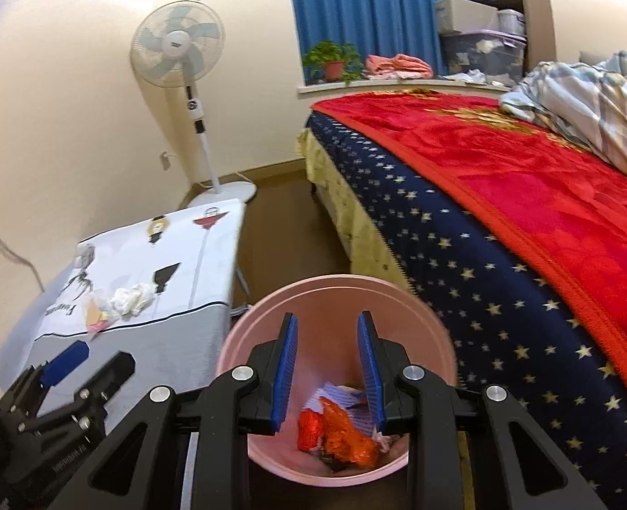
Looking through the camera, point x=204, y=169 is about 1522 mm away.
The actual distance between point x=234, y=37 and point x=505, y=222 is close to 1582 mm.
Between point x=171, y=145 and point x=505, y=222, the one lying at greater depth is point x=171, y=145.
